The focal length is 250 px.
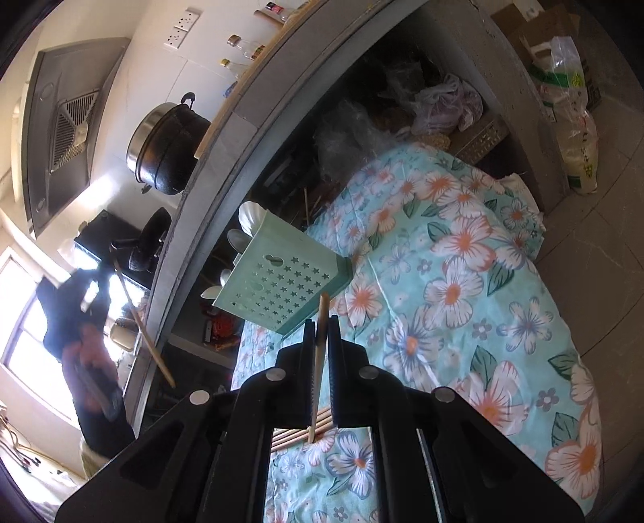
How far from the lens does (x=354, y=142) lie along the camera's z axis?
547mm

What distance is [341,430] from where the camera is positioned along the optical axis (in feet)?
0.684

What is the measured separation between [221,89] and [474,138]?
2.855ft

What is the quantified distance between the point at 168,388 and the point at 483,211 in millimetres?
1611

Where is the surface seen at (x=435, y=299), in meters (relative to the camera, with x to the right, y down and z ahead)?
(0.110, 0.032, 0.216)

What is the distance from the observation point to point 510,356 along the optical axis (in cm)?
13.2

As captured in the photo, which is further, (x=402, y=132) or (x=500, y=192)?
(x=402, y=132)

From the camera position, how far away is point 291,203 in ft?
2.704

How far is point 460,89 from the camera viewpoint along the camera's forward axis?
38.9cm

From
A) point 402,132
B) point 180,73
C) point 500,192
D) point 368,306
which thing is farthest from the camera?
point 180,73

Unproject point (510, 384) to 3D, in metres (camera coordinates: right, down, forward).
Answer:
(0.135, 0.084, 0.121)

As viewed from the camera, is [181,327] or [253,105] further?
[181,327]

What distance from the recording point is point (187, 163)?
0.581 m

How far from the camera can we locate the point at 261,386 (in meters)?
0.074

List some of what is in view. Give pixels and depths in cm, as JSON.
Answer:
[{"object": "floral cloth", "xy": [462, 305], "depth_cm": 18.7}, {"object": "mint-green utensil holder", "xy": [278, 281], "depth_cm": 34.3}]

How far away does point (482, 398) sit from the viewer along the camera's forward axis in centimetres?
13.4

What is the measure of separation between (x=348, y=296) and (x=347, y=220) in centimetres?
16.1

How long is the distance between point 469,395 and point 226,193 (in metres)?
0.519
